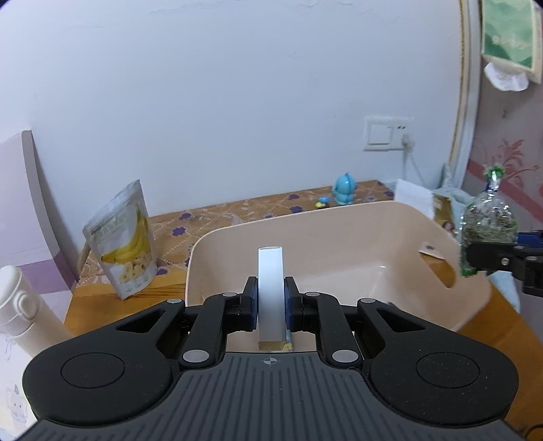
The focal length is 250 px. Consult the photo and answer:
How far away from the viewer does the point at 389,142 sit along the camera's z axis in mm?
600

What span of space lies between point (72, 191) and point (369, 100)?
0.735m

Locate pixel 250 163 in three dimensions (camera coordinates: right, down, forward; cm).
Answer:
(-4.3, -12.8, 54.7)

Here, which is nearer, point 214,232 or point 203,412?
point 203,412

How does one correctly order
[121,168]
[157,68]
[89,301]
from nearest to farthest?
[89,301]
[157,68]
[121,168]

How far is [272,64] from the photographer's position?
17.25 inches

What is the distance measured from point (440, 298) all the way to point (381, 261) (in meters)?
0.122

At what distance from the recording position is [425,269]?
0.970 feet

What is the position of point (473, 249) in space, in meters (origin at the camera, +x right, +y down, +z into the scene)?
(0.149, 0.020, 0.141)

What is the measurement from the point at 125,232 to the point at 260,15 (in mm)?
462

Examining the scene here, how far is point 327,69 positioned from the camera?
46.7 cm

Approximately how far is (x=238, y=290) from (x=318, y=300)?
257 mm

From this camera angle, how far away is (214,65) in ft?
1.354

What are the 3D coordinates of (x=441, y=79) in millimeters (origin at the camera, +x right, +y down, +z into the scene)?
(505, -421, 529)

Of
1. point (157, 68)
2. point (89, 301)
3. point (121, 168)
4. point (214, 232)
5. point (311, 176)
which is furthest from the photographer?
point (311, 176)

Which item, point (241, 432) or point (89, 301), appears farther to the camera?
point (89, 301)

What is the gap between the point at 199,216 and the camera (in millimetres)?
533

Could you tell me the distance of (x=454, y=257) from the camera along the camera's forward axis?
24.4 centimetres

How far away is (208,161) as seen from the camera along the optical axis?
0.519 metres

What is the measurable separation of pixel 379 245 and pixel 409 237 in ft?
0.163

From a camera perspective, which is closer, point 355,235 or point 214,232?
point 214,232

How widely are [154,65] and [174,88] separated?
0.211ft

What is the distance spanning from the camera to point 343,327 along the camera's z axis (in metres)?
0.075
